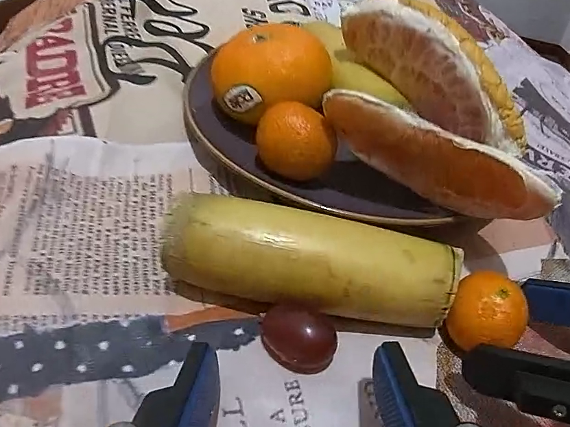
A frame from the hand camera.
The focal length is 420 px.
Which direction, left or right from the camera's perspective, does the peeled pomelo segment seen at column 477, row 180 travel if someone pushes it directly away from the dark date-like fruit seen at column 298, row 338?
right
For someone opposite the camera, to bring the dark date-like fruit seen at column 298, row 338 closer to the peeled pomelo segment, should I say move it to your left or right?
left
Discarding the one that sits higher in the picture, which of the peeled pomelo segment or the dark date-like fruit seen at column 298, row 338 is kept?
the dark date-like fruit
